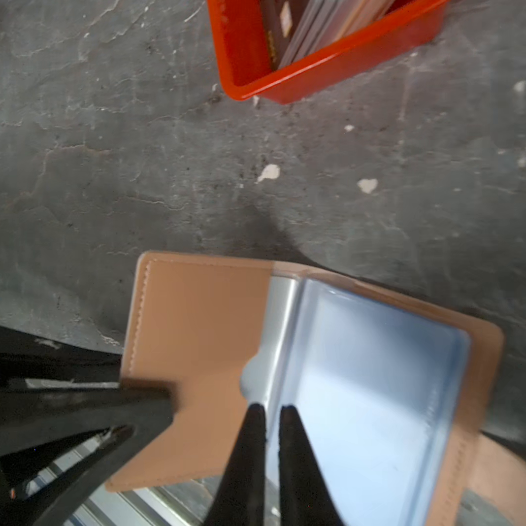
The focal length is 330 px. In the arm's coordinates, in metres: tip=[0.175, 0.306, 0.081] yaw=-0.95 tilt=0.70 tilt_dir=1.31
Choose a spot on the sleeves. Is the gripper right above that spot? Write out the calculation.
Sleeves: pixel (372, 394)
Where the gripper would land: (336, 355)
Error right in the image ≈ 0.016 m
Error up in the image ≈ -0.014 m
Image right, in the arm's axes = (cos(yaw), sin(yaw)) = (cos(-0.95), sin(-0.95)) = (0.582, -0.813)
Image up, in the arm's axes = (-sin(yaw), cos(yaw)) = (0.813, 0.582)
Move = error right × image right + error up × image up = 0.016 × (0.582, -0.813) + (-0.014) × (0.813, 0.582) = (-0.002, -0.021) m
Target = tip + move = (0.175, 0.306) + (-0.002, -0.021) = (0.173, 0.285) m
Length of the move = √((-0.002)² + (-0.021)²) = 0.021 m
Lined up (within 0.02 m)? 0.021 ≥ 0.02, so no
